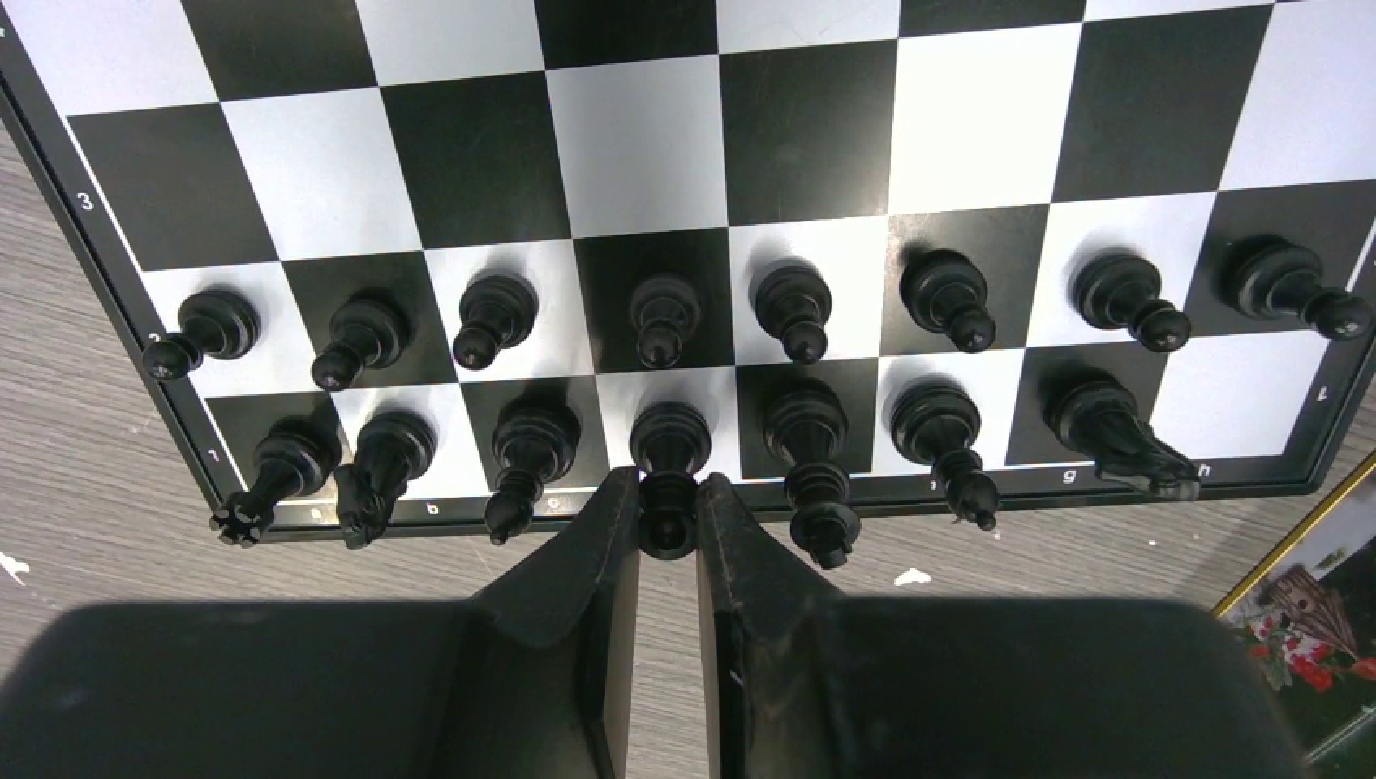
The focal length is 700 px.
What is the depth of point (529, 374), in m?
0.159
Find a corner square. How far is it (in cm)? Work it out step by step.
Location: (1235, 398)
Edge pixels: (1156, 400), (1309, 392)
Apparent span = sqrt((1309 - 1156)**2 + (400 - 392)**2) = 153 px
Actual span ~ 3.3 cm
Depth = focal length * actual span / apparent span = 700 * 3.3 / 153 = 15.1 cm
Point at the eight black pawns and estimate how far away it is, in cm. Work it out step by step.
Location: (661, 317)
Edge pixels: (633, 326), (700, 314)
Apparent span = sqrt((700 - 633)**2 + (326 - 314)**2) = 68 px
Actual span ~ 1.4 cm
Depth = focal length * actual span / apparent span = 700 * 1.4 / 68 = 14.4 cm
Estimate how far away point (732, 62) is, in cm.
12.5
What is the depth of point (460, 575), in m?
0.214
